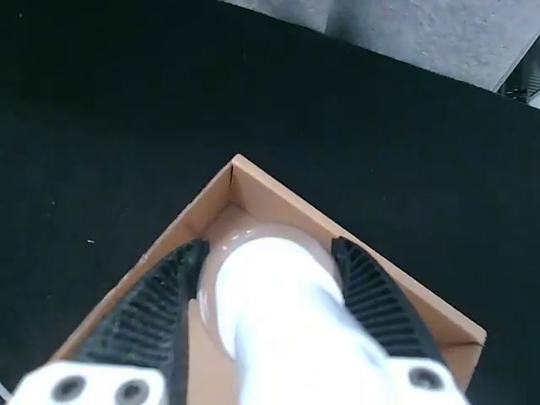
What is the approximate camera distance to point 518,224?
251 mm

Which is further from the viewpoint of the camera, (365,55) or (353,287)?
(365,55)

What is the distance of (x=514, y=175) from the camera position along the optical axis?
0.263 meters

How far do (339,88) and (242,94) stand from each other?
0.233ft

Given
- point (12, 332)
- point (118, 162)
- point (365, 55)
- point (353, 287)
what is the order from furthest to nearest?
point (365, 55) → point (118, 162) → point (12, 332) → point (353, 287)

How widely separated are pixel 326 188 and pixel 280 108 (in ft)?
0.222

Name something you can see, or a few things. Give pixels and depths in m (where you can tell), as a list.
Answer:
- clear bottle [278, 295]
- cardboard box [253, 191]: 0.207 m

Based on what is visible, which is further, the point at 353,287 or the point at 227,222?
the point at 227,222

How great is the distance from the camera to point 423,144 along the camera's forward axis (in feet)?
0.878

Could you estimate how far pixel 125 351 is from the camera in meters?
0.084

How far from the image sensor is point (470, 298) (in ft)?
0.760

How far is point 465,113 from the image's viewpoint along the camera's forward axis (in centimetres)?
27.8

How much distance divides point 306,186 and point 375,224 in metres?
0.050

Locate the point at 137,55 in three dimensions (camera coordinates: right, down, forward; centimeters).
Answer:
(-9.3, -10.4, 28.1)

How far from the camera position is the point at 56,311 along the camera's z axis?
216 millimetres

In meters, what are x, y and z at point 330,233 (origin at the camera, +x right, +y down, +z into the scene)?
(0.032, 0.017, 0.189)

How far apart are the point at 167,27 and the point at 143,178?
12.4cm

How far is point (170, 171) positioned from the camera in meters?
0.250
